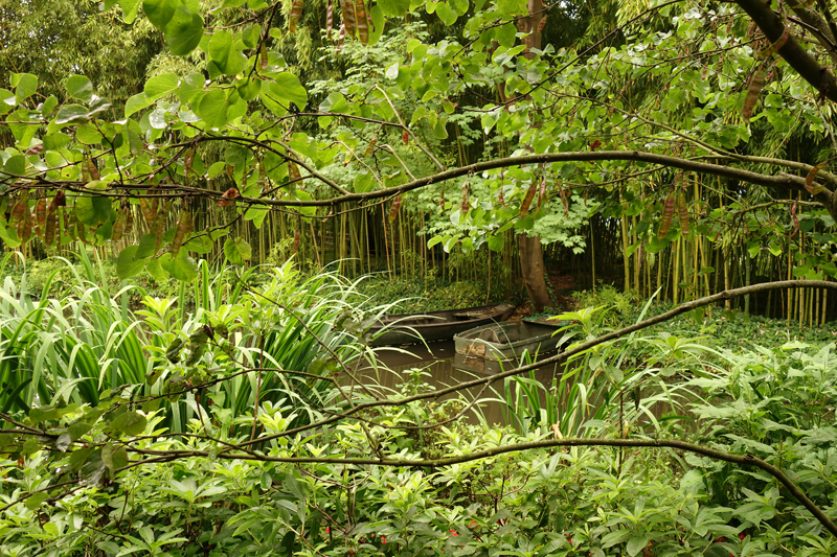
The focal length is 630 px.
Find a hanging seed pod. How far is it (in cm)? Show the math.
Pixel: (752, 92)
Opposite edges: (744, 120), (762, 67)
Size in pixels = √((762 − 744)² + (120 − 67)²) = 56 px
Physical size ≈ 10.0 cm
Depth = focal length × physical size ÷ size in pixels = 630 × 10.0 ÷ 56 = 112.5 cm
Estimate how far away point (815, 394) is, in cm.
155.0
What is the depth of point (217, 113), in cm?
106.5
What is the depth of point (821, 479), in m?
1.32
